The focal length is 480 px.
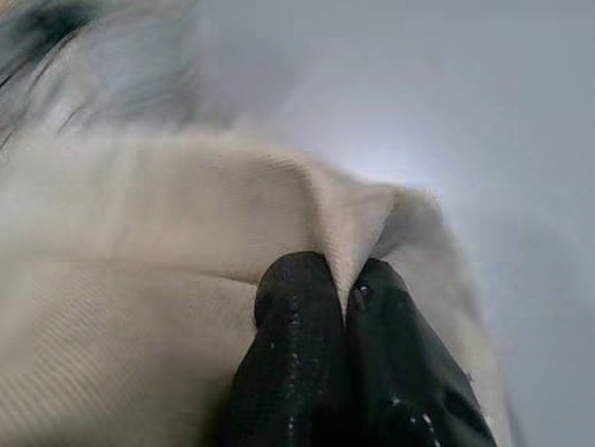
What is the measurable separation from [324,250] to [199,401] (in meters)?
0.035

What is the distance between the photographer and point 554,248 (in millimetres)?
142

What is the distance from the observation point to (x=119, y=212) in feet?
0.392

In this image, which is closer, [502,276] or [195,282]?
[195,282]

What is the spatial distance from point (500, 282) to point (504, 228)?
0.065ft

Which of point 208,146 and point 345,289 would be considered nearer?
point 345,289

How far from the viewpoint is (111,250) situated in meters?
0.111

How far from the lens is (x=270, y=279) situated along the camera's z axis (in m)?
0.081

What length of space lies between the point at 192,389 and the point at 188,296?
0.093ft

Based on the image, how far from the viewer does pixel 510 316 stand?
0.132 m

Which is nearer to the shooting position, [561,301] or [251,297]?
[251,297]

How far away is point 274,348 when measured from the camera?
6.4 cm

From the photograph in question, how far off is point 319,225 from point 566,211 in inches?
3.94

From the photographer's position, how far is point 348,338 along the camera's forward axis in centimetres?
6.9

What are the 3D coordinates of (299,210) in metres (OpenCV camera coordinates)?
(0.000, -0.003, 0.098)

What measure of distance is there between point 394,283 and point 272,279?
2.0 centimetres

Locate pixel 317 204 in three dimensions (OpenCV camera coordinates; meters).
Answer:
(0.004, -0.004, 0.094)

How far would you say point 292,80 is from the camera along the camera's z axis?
0.246 metres

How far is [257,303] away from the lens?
0.078m

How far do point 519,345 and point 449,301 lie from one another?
22 mm

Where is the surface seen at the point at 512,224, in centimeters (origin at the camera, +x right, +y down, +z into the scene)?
(6.8, 0.0, 14.9)
